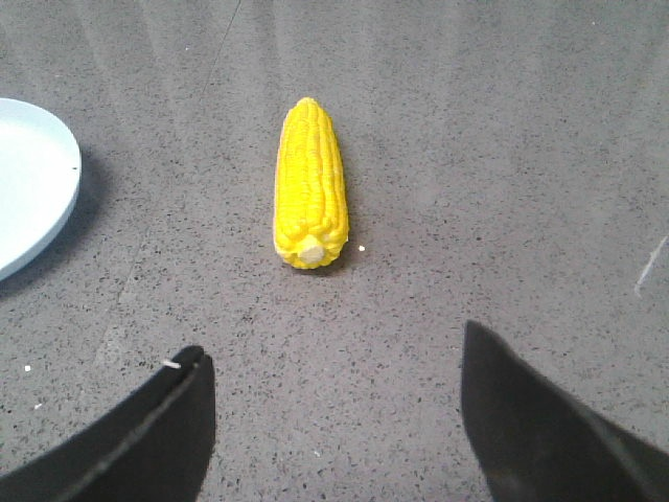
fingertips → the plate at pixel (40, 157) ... 40 centimeters.
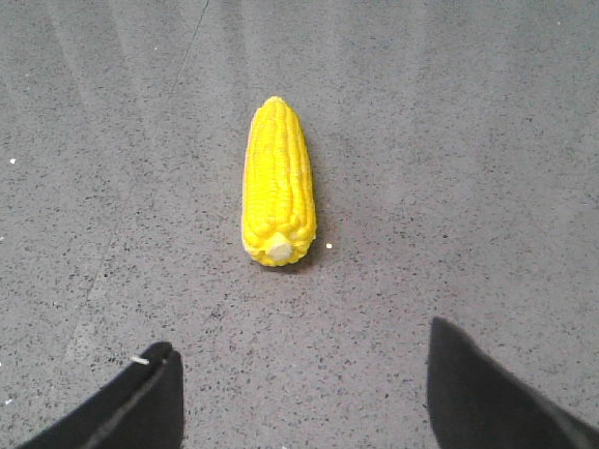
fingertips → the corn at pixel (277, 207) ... 21 centimeters.
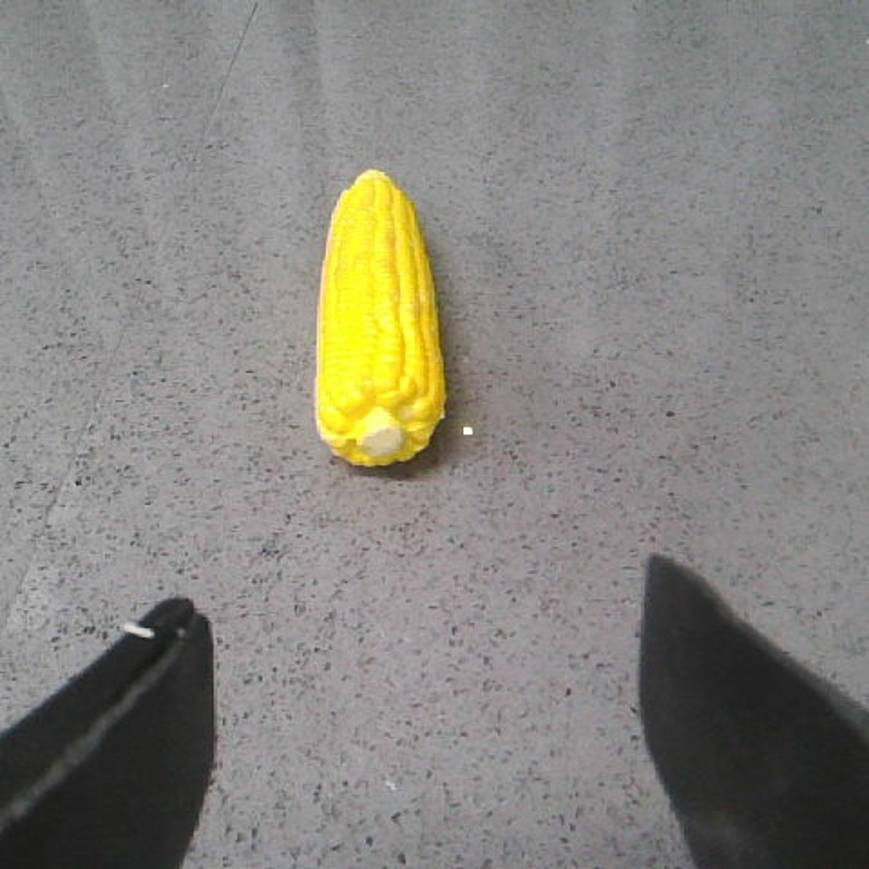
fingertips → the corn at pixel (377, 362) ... 21 centimeters.
